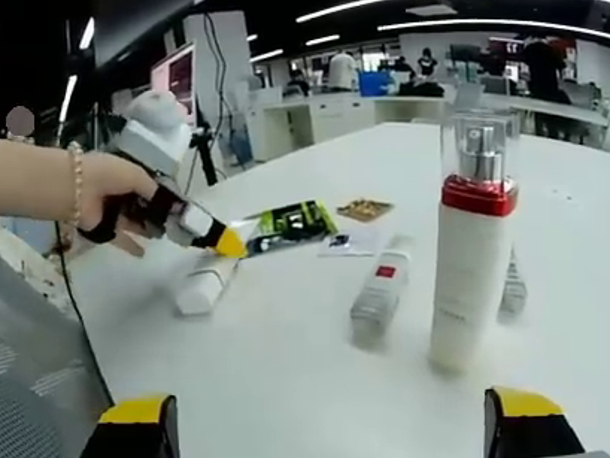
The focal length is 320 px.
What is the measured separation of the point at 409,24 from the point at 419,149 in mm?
5770

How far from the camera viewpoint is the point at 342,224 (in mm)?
422

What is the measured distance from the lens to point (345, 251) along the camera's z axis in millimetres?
357

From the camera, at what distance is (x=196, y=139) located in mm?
755

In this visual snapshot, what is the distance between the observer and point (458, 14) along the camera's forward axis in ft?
14.206

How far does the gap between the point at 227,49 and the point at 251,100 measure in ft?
4.322

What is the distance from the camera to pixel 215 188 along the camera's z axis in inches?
28.03

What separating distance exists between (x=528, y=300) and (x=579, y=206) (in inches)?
11.24

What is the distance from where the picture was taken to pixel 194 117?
0.734m

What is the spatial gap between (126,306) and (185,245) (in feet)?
0.401

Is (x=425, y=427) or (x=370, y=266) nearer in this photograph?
(x=425, y=427)

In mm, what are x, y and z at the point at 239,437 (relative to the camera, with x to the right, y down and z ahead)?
(-46, 134, 169)

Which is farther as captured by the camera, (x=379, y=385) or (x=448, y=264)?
(x=379, y=385)

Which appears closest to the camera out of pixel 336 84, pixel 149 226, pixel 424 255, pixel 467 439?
pixel 467 439

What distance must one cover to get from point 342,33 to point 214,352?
6207 mm

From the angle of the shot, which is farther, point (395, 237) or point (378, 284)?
point (395, 237)

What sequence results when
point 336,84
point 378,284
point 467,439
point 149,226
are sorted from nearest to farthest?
point 467,439 → point 378,284 → point 149,226 → point 336,84

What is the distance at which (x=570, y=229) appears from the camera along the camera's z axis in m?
0.307

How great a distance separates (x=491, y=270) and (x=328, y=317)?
154 mm

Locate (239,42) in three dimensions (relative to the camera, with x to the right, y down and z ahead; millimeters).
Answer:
(-1087, -2988, 4335)

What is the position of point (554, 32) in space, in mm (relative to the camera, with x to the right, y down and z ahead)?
(4251, -3704, 3433)

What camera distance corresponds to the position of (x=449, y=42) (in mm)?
4656

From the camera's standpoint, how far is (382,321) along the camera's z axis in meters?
0.219
